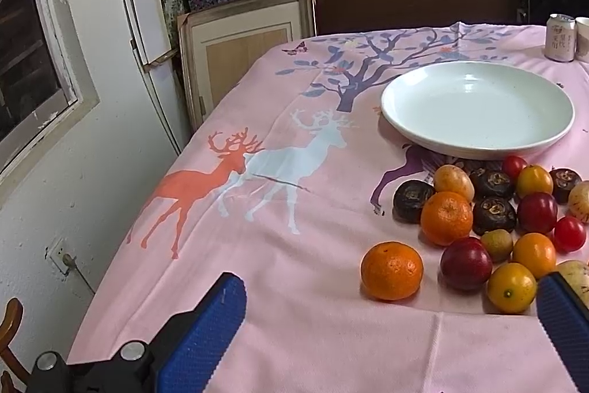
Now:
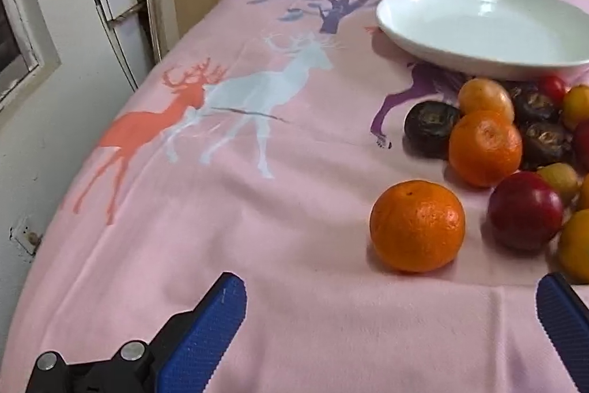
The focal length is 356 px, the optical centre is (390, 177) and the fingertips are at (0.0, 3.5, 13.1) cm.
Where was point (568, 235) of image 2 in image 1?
[492, 280]
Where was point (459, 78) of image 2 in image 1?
[441, 159]
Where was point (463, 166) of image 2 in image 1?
[429, 231]
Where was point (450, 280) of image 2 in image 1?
[412, 306]
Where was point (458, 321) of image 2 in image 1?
[411, 332]
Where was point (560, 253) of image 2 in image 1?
[488, 293]
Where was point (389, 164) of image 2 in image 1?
[380, 227]
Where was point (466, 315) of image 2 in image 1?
[416, 329]
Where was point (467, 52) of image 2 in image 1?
[445, 140]
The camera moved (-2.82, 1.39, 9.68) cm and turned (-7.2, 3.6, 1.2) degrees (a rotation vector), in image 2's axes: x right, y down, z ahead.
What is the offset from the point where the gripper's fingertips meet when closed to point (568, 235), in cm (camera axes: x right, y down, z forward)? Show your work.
In image 1: (492, 280)
Lens distortion: too large to triangulate
Estimated depth ≈ 15.4 cm
Right of the camera ≈ 8.6 cm
Down from the camera ≈ 2.8 cm
Offset = (right, down, depth) - fingertips = (8.6, 2.8, 15.4) - (0.0, 3.5, 13.1) = (8.6, -0.7, 2.3) cm
Between the fingers? no
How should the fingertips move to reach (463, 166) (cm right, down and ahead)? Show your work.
In image 1: (429, 231)
Lens distortion: small
Without the rotation = (429, 231) rotated by (7.2, -3.6, -1.2) degrees = (407, 185)
Disparity in x = 407 - 463 = -56 px
Pixels from centre = 407 - 390 = 17 px
Depth = (focal length * move right - pixels from centre * move ahead) / disparity = (356 * (-2.82) - 17 * 9.68) / (-56) = (-1003.92 - 164.56) / (-56) = -1168.48 / (-56) = 20.9 cm
Right of the camera = (x - centre x) * depth / focal length = (463 - 390) * 20.9 / 356 = 4.3 cm
Down from the camera = (y - centre y) * depth / focal length = (166 - 177) * 20.9 / 356 = -0.6 cm
Offset = (right, down, depth) - fingertips = (4.3, -0.6, 20.9) - (0.0, 3.5, 13.1) = (4.3, -4.1, 7.8) cm
Between the fingers? no
